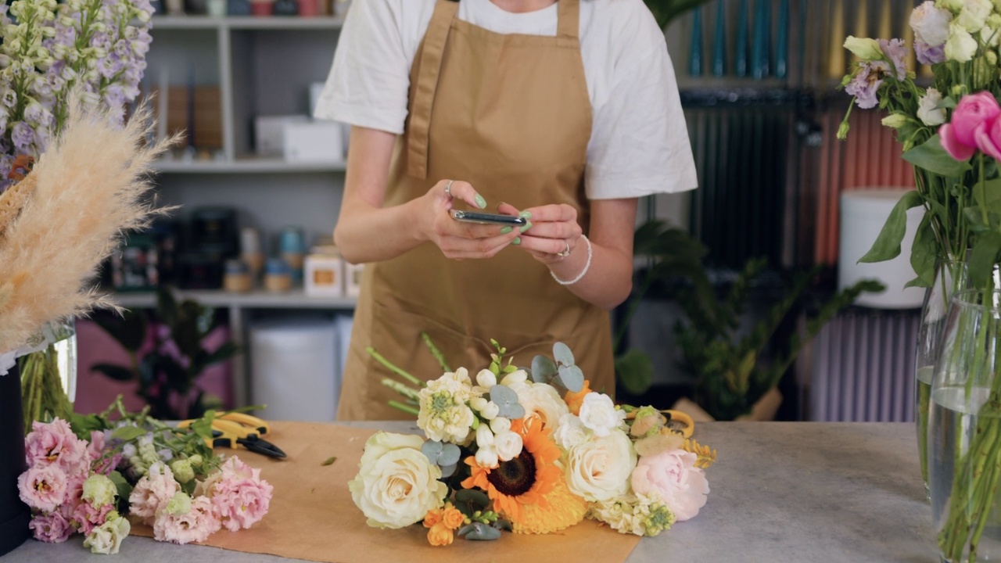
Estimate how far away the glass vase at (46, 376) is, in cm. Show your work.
Edges: (68, 321), (68, 420)
Physical size ≈ 11.3 cm
Apparent size = 420 − 321 = 99 px
Focal length ≈ 980 px
Depth = focal length × physical size ÷ apparent size = 980 × 11.3 ÷ 99 = 111.9 cm
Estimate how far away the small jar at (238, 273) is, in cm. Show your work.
Edges: (237, 258), (237, 292)
Physical size ≈ 11.1 cm
Apparent size = 292 − 258 = 34 px
Depth = focal length × physical size ÷ apparent size = 980 × 11.1 ÷ 34 = 319.9 cm
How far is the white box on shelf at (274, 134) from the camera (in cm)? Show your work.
Edges: (254, 120), (308, 120)
Physical size ≈ 18.3 cm
Apparent size = 308 − 254 = 54 px
Depth = focal length × physical size ÷ apparent size = 980 × 18.3 ÷ 54 = 332.1 cm
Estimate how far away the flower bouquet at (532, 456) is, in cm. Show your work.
Edges: (354, 477), (715, 458)
Physical size ≈ 35.3 cm
Apparent size = √((715 − 354)² + (477 − 458)²) = 361 px
Depth = focal length × physical size ÷ apparent size = 980 × 35.3 ÷ 361 = 95.8 cm
